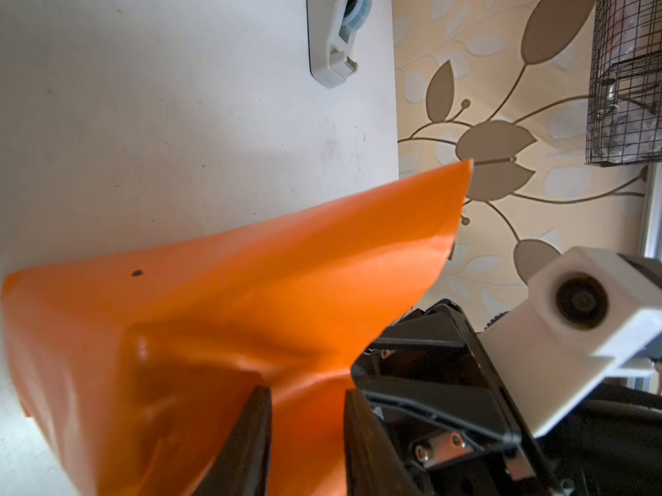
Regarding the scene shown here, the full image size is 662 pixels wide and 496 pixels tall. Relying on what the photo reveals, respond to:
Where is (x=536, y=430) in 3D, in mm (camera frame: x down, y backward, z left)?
(83, -142, -99)

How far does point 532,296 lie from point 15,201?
0.267 metres

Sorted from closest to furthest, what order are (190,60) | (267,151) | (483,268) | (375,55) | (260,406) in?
(260,406) < (190,60) < (267,151) < (375,55) < (483,268)

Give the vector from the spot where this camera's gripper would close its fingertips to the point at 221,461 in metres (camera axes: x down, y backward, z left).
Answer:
(-0.005, 0.032, 0.017)

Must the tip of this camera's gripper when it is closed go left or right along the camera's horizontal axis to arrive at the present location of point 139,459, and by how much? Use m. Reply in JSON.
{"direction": "left", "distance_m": 0.047}

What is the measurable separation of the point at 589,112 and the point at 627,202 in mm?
166

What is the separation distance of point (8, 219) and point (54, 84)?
0.074m

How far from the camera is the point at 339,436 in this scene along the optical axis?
0.095 metres

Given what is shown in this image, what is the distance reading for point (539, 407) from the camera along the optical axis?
142 millimetres

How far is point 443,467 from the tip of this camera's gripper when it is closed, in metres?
0.106

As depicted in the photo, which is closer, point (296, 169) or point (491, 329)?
point (491, 329)

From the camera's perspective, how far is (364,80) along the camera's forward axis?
0.467 m

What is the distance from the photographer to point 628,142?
0.387 metres

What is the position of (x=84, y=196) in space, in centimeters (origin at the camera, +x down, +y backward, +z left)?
(-2.9, -15.4, 14.8)

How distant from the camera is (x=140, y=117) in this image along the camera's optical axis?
7.05 inches

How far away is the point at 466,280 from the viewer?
26.72 inches

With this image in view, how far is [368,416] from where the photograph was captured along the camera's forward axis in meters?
0.079

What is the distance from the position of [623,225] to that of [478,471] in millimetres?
588

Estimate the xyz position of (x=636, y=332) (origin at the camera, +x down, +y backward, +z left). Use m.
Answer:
(0.031, -0.118, -0.119)

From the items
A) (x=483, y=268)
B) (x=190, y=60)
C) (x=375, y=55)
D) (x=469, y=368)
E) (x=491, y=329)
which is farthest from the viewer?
(x=483, y=268)

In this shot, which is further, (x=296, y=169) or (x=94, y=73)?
(x=296, y=169)

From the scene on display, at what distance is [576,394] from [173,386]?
0.546 feet

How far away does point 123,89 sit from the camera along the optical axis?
17.0cm

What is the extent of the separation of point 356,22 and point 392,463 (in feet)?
1.304

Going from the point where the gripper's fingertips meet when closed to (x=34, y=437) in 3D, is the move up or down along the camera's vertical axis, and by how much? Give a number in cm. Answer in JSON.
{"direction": "down", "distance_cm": 4.7}

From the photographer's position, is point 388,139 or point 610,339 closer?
point 610,339

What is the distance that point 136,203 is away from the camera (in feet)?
0.586
